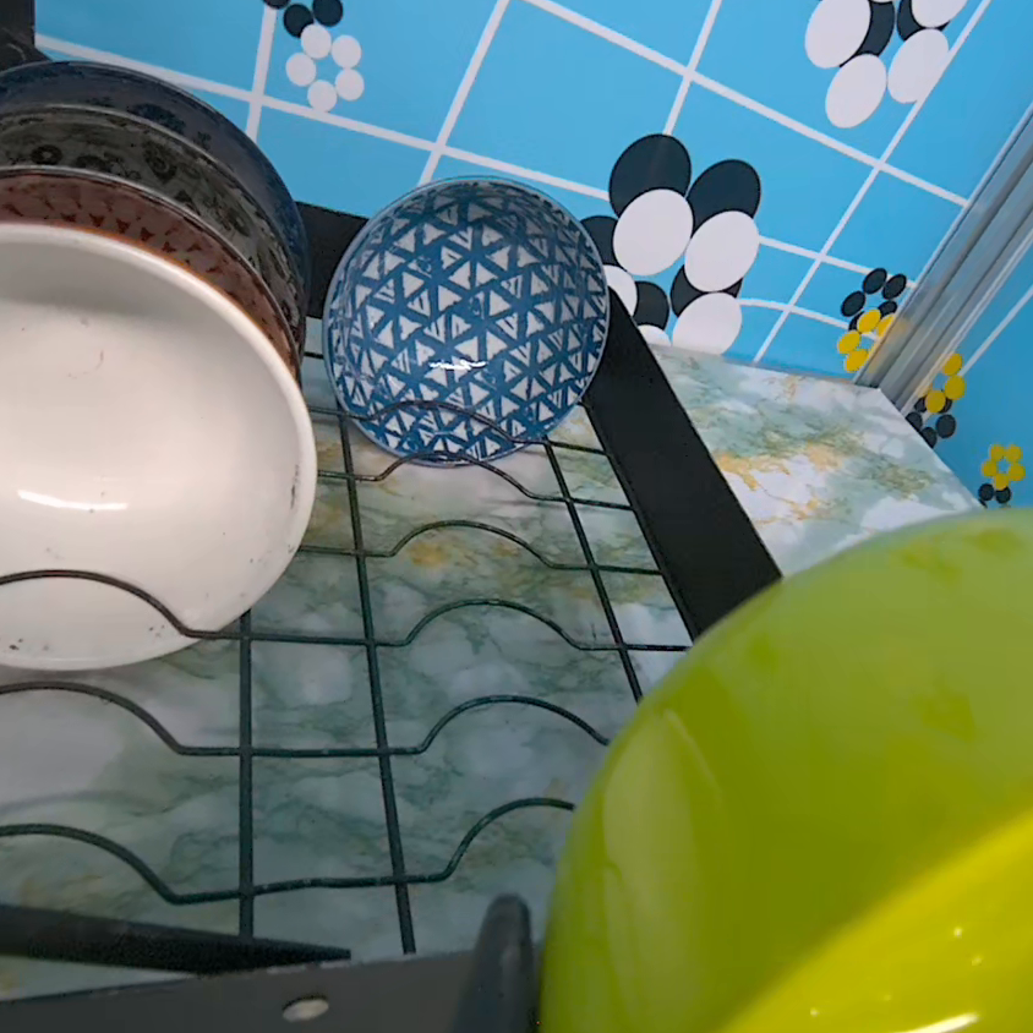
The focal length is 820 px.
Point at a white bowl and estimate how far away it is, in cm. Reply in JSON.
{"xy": [20, 405], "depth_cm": 22.9}
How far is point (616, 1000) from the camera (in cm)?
6.2
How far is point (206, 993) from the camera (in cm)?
13.5
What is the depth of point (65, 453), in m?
0.238
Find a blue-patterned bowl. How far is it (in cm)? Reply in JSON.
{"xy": [468, 302], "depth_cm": 36.5}
